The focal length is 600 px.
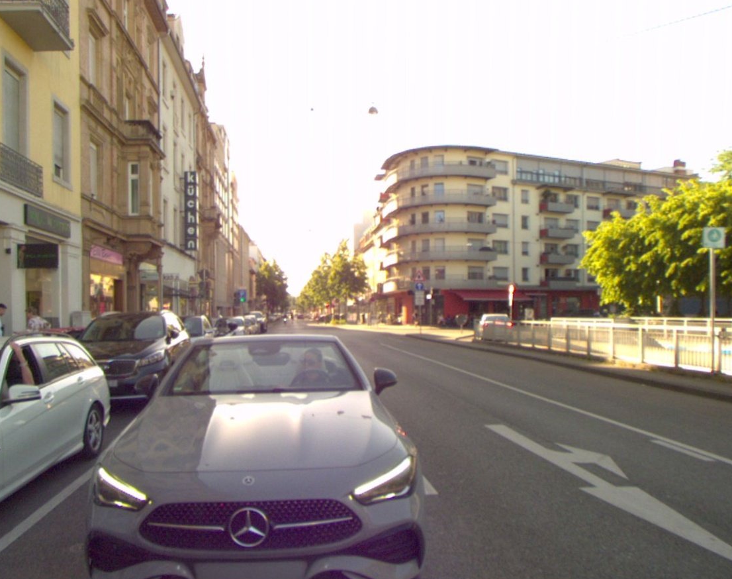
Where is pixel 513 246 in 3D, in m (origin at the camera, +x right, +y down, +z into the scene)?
(15.14, -4.40, 66.55)

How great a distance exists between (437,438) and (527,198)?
209 ft

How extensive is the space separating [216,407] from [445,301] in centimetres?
5836

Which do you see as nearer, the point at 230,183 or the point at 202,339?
the point at 202,339

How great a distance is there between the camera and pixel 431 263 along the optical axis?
62929 mm

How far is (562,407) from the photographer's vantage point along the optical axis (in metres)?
10.7

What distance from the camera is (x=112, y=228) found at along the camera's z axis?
70.4 ft

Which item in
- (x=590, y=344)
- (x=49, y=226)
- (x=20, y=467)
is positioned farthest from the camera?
(x=590, y=344)

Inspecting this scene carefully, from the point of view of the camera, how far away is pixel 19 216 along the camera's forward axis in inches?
551

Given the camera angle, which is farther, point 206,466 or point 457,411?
point 457,411

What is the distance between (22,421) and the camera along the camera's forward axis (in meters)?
4.59

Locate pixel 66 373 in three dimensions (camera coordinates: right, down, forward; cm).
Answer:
(-323, 89, 609)

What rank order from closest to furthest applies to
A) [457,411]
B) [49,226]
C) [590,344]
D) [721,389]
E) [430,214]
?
[457,411] → [721,389] → [49,226] → [590,344] → [430,214]

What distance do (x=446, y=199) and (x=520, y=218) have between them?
10.3 m

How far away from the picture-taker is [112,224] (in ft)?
70.5

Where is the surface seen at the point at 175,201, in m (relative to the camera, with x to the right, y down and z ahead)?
(-10.95, -4.93, 33.29)

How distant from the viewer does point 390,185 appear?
66951mm

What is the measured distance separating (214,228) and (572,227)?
43789 mm

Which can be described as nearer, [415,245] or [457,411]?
[457,411]

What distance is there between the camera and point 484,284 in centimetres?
6271

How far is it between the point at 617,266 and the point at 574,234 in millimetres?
36494

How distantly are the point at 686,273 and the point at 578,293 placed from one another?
136ft

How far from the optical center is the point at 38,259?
1381 centimetres
